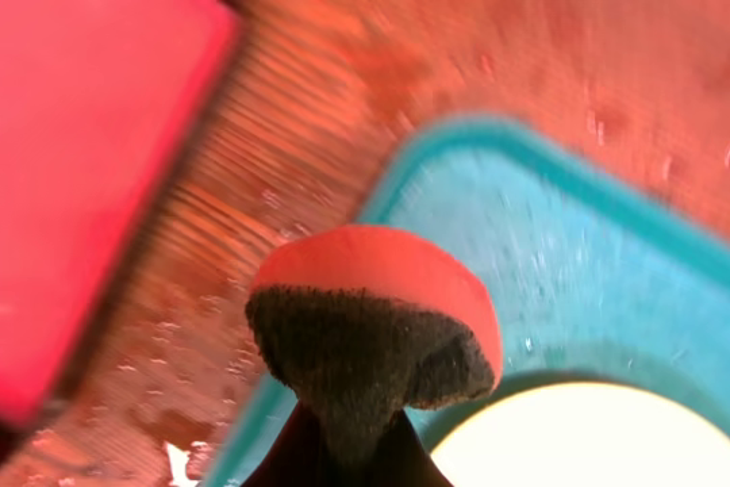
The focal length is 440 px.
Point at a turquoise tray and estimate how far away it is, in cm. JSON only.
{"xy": [638, 306], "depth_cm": 22.7}
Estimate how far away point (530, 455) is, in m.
0.227
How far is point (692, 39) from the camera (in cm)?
22.6
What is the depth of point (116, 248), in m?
0.235
